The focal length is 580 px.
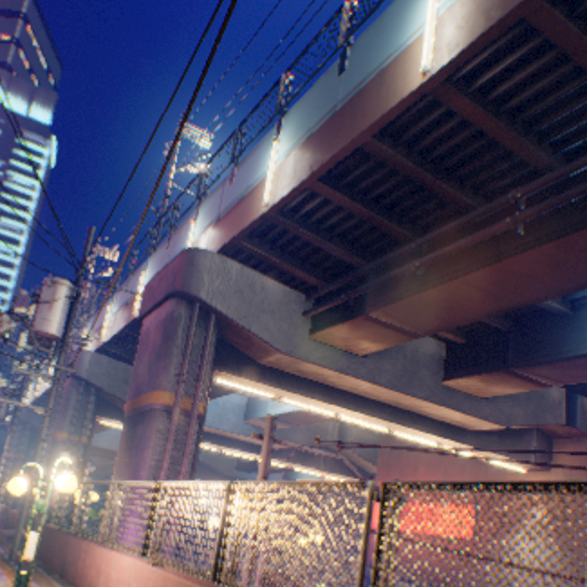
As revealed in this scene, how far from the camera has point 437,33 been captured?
35.6 feet

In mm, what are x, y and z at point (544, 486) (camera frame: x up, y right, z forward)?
(-1143, 1429, 3429)

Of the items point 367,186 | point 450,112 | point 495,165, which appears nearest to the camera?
point 450,112

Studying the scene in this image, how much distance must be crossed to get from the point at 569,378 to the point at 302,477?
38.8 m

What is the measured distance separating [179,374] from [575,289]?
9403mm

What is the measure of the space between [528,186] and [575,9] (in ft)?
10.6

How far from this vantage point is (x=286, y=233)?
1617cm

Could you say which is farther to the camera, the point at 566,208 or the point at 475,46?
the point at 566,208

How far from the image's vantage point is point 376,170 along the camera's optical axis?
13398mm

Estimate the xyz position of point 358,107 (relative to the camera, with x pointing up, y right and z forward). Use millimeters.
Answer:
(3430, 1132, 12351)

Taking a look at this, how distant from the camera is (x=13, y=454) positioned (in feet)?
143

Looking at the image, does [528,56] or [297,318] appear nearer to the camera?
[528,56]

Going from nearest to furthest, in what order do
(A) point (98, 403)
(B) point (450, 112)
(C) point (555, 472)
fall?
(B) point (450, 112) → (C) point (555, 472) → (A) point (98, 403)

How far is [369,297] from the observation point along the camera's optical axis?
15.9 m

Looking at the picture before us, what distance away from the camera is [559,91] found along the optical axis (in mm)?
10933

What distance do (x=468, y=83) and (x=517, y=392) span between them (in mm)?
14177

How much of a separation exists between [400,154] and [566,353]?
813cm

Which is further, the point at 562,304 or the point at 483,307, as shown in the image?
the point at 562,304

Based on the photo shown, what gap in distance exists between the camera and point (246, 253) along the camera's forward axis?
56.6 ft

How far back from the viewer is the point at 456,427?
22.1 meters

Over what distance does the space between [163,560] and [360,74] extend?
9.93 meters

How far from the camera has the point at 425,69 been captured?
10.6m

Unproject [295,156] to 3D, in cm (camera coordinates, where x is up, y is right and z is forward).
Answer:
(298, -8, 1421)
